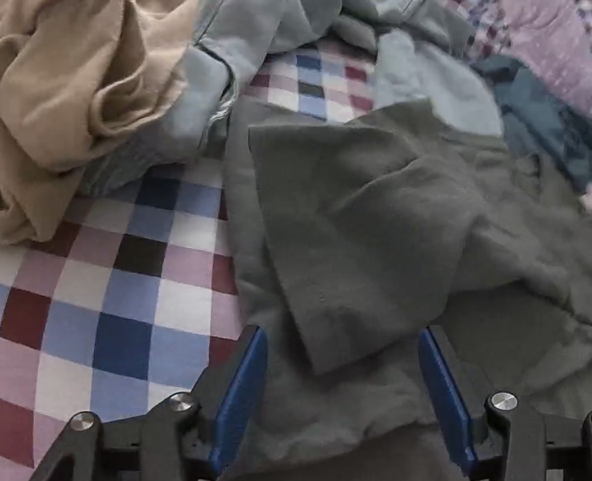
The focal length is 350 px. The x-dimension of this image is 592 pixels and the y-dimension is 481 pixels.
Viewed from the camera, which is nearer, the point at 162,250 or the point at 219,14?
the point at 162,250

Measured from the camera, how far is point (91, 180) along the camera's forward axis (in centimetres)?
16.2

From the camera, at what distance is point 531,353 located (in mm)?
161

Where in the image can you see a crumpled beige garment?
(39,88)

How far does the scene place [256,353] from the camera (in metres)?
0.10

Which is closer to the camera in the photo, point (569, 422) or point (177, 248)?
point (569, 422)

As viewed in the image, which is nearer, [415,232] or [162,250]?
[415,232]

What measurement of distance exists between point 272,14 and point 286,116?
0.14 m

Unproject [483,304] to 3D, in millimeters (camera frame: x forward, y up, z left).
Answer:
(156, -32, -93)

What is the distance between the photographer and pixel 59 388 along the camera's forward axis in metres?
0.11

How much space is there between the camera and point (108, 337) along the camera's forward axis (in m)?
0.13

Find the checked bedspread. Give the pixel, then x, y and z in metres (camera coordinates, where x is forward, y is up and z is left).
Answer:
(62, 305), at (0.127, -0.027, 0.102)

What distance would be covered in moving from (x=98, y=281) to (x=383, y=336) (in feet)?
0.41

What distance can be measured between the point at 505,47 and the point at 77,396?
0.77m

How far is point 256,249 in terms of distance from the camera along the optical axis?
0.15m

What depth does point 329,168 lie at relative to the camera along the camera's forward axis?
153mm

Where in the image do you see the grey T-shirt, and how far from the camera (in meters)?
[382,213], 0.145 meters

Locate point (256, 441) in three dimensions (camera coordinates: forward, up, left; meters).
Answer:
(0.110, -0.071, 0.016)

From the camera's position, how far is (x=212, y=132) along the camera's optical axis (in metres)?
0.20

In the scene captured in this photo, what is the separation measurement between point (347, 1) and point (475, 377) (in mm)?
389
